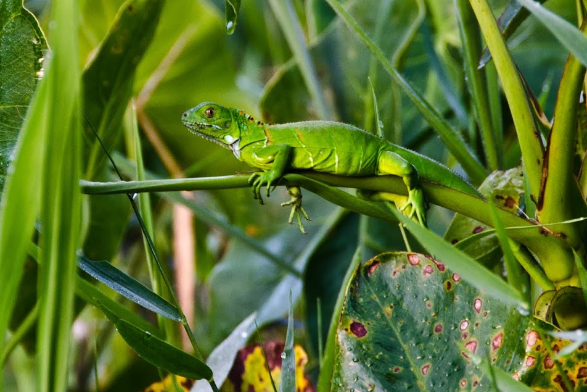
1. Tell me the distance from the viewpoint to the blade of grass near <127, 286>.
53.1 cm.
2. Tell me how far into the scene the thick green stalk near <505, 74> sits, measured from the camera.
55.9 cm.
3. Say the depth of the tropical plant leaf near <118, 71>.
70.7 cm.
